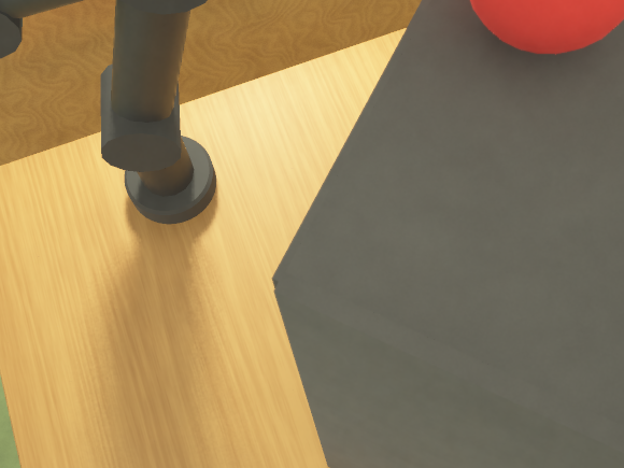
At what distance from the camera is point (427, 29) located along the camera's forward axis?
0.398 metres

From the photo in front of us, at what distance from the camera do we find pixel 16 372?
0.967 metres

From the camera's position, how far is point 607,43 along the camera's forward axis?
1.277 feet

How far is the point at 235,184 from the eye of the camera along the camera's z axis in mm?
1044

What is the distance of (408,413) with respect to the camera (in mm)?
446

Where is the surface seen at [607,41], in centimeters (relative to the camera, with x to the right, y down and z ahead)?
(13.7, -8.9, 39.0)

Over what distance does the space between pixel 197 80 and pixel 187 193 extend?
0.346m

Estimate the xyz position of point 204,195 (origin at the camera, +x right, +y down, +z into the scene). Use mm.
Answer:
(-129, -47, 1006)

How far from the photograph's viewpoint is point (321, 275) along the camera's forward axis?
0.354 m

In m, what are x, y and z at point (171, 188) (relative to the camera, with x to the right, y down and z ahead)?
(-0.166, -0.053, 0.987)

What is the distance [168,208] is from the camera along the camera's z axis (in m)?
0.998

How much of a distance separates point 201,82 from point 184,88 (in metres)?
0.029

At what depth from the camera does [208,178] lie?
39.76 inches

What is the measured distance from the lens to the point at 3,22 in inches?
29.06
